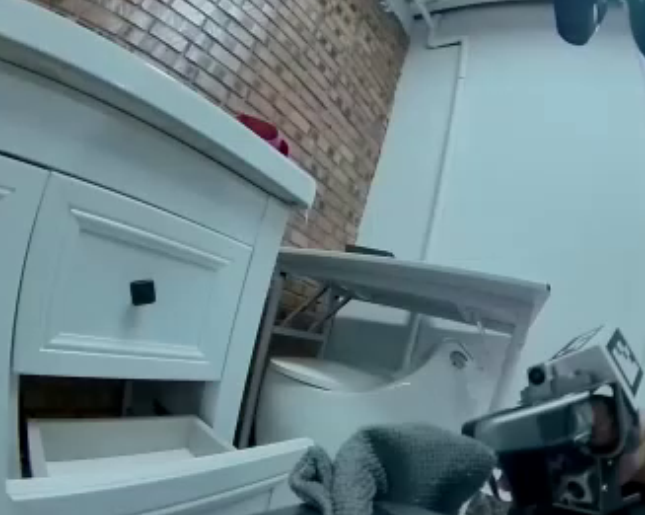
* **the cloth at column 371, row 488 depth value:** 8.1 centimetres.
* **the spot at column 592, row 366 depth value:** 17.7 centimetres.
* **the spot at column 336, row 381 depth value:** 69.6 centimetres.
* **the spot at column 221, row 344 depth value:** 44.1 centimetres.
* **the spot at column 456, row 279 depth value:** 59.2 centimetres.
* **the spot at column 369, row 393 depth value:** 64.8 centimetres.
